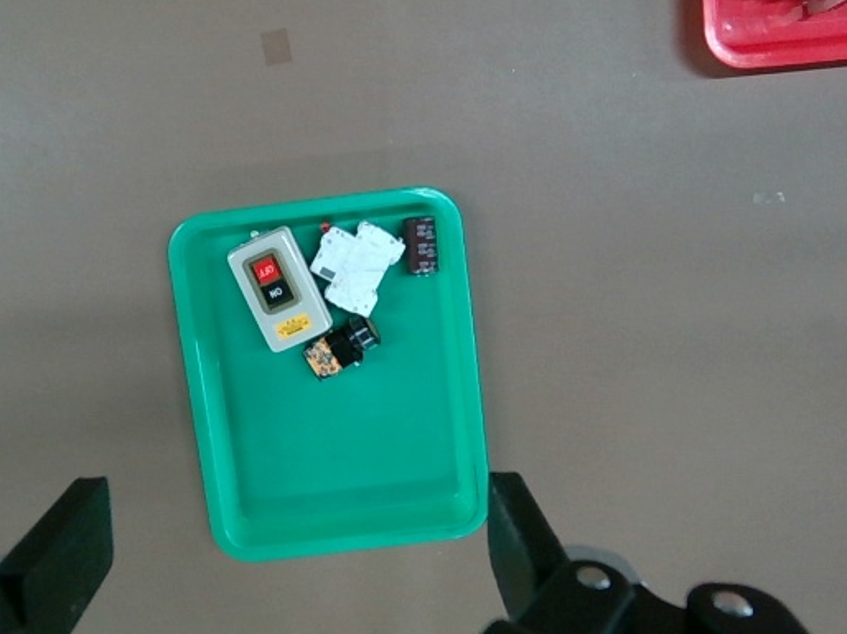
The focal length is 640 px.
Relative to the camera, the green tray @ (368, 456) sits at a depth of 615 mm.
The real-world width of the green tray @ (368, 456) is close to 260 mm.
The plain red tray @ (753, 32) lies at roughly 562 mm from the camera.
